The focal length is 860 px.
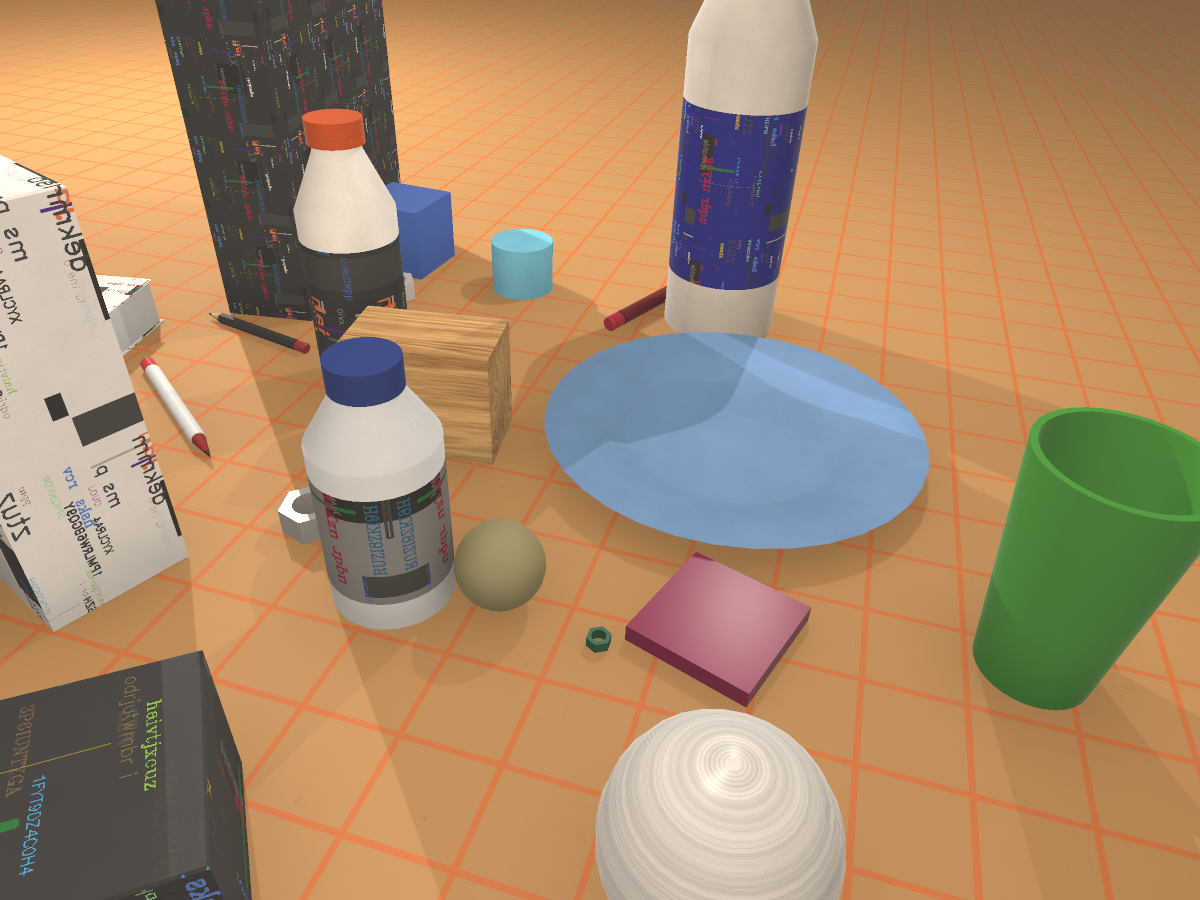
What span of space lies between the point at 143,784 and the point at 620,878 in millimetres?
134

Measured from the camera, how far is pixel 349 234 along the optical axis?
17.72 inches

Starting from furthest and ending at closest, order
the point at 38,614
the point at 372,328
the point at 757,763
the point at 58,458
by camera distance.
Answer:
the point at 372,328, the point at 38,614, the point at 58,458, the point at 757,763

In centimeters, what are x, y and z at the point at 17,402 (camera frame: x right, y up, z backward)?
(-21.2, 1.7, -31.1)

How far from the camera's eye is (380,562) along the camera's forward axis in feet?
1.125

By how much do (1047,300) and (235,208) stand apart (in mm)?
590

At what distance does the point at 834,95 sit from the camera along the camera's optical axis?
1176mm

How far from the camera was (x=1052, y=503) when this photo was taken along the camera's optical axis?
29.5 cm

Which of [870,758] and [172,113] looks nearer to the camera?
[870,758]

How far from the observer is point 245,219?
0.552 m

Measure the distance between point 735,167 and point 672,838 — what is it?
1.318ft

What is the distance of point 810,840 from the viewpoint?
227mm

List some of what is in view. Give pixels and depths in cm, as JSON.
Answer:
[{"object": "plate", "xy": [736, 440], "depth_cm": 48.3}, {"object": "ball", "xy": [499, 564], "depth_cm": 35.2}]

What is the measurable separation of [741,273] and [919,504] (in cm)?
19.3

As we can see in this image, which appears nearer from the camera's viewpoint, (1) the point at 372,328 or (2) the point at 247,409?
(1) the point at 372,328

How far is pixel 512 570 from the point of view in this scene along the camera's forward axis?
353 mm

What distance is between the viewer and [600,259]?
0.693m

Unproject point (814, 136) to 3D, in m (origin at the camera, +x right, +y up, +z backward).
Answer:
(0.253, 0.369, -1.007)
